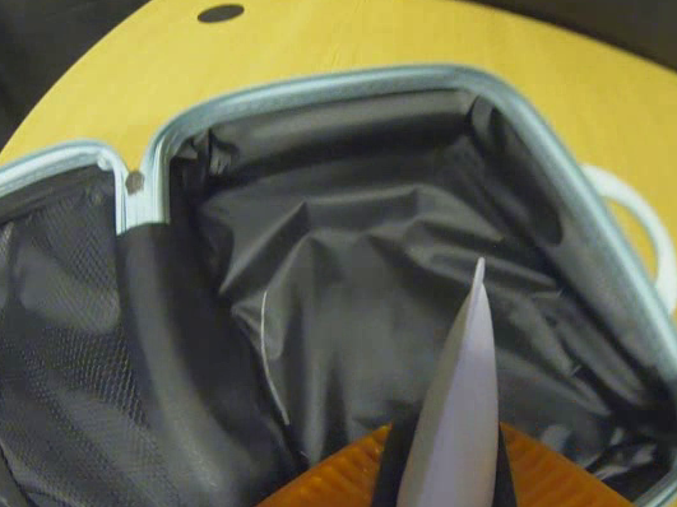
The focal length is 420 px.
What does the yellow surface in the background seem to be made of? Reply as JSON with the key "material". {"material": "wood"}
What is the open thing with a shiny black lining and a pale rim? An open case
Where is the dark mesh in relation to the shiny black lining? The dark mesh is to the left of the shiny black lining.
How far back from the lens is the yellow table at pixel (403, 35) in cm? 38.3 cm
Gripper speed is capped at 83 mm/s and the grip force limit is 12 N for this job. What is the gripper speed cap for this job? The gripper speed is capped at 83 mm/s.
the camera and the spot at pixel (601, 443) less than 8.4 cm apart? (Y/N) N
